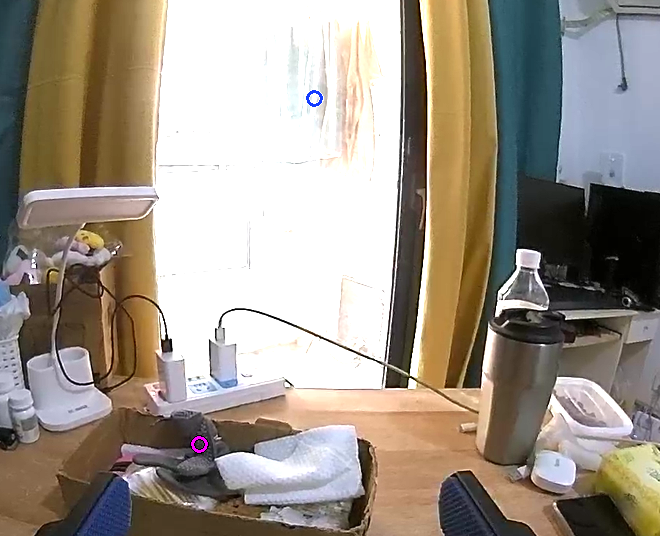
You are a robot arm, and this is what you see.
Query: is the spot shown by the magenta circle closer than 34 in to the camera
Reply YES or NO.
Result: YES
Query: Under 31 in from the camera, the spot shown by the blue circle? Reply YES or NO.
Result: NO
